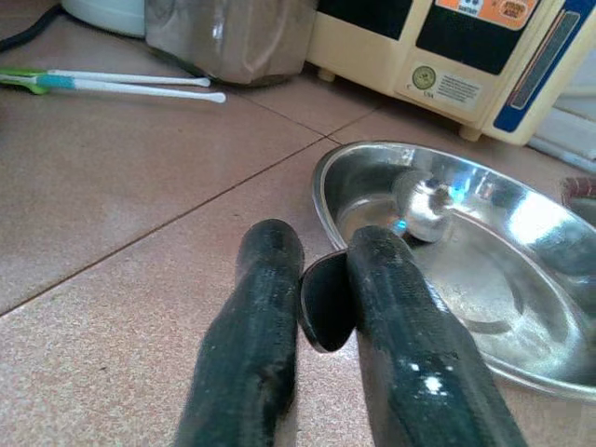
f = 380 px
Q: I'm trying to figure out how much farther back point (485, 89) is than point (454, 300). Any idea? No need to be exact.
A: Estimated 12 centimetres.
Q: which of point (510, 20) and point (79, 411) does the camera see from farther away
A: The more distant is point (510, 20).
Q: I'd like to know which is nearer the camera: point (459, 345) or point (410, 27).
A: I'd say point (459, 345).
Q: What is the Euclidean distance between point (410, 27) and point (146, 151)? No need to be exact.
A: My estimate is 23 centimetres.
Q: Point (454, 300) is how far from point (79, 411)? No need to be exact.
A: The distance is about 16 centimetres.
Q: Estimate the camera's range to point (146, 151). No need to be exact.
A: The camera is 21 centimetres from point (146, 151).
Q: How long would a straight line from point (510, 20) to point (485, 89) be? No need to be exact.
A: Somewhere around 5 centimetres.
